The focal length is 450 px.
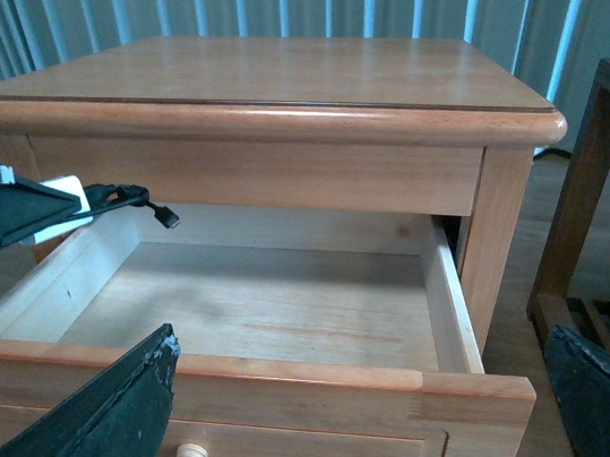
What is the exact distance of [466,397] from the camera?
222 millimetres

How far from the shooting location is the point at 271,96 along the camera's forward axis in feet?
1.144

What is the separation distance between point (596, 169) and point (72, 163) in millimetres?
719

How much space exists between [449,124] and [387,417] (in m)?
0.203

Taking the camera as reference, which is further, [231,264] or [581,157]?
[581,157]

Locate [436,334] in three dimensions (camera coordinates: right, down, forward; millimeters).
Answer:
(115, 93, 390)

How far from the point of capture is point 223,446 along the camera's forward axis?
0.859 feet

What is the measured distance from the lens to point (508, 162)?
0.341 metres

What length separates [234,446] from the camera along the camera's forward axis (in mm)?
261

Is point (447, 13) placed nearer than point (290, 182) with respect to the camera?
No

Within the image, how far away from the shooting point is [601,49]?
1412 mm

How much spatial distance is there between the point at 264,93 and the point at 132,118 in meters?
0.101

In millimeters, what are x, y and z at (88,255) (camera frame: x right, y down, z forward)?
(-209, 26, 439)

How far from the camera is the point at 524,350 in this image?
78.9 cm

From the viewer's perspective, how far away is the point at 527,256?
1058mm

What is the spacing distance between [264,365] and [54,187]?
0.168 metres

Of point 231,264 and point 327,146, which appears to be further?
point 231,264

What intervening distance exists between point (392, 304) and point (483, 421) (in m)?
0.214

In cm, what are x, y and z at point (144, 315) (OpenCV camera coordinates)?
(-15.4, 8.3, 43.5)

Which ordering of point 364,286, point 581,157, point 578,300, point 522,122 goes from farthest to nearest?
point 578,300 > point 581,157 > point 364,286 > point 522,122

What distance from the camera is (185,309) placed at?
44.3cm

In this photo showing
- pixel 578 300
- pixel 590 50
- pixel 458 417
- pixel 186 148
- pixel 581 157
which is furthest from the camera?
pixel 590 50

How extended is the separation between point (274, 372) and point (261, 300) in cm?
22.2
